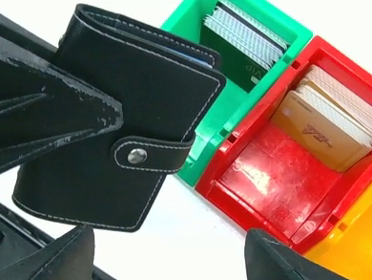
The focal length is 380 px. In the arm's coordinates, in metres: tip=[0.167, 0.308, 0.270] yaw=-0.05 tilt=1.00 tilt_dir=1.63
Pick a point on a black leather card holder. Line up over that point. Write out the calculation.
Black leather card holder: pixel (125, 120)
Spot straight below the gripper: (209, 233)
Gap right in the image ~ -0.024 m
Gap up in the image ~ 0.052 m
Image right, in the arm's axes = (cos(yaw), sin(yaw)) = (cos(-0.05), sin(-0.05)) = (0.999, -0.050)
Image up, in the arm's axes = (-sin(yaw), cos(yaw)) = (0.050, 0.999)
Move = gap right * image right + gap up * image up = -0.024 * (0.999, -0.050) + 0.052 * (0.050, 0.999) = (-0.021, 0.053) m
Target = tip + move = (0.167, 0.308) + (-0.021, 0.053) = (0.146, 0.361) m
Distance to move = sqrt((-0.021)**2 + 0.053**2) = 0.057 m
Already lined up (within 0.02 m)? 0.057 >= 0.02, so no
